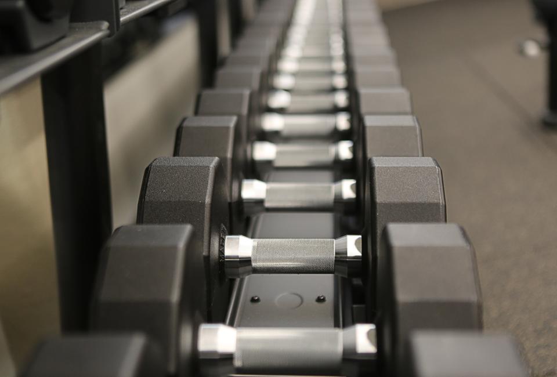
farther of the spot at pixel (433, 170) and the dumbbell located at (141, 363) ... the spot at pixel (433, 170)
farther of the black dumbbell located at (277, 345) and the chrome dumbbell handle located at (292, 256) ... the chrome dumbbell handle
farther of the knurled grip located at (288, 351) and the spot at pixel (299, 253) ... the spot at pixel (299, 253)
farther of the rubber coated weight head located at (193, 208) and the spot at pixel (11, 214) ... the spot at pixel (11, 214)
camera depth of the spot at pixel (24, 176) ... 1.232 m
3D distance between the spot at pixel (433, 170) and the rubber coated weight head located at (193, 208) ... 0.222 m
3D dist the dumbbell located at (141, 363) to the black dumbbell located at (277, 345) ... 0.166 m
est. distance the spot at pixel (299, 253) to the chrome dumbbell handle located at (292, 256) ... 0.007 m
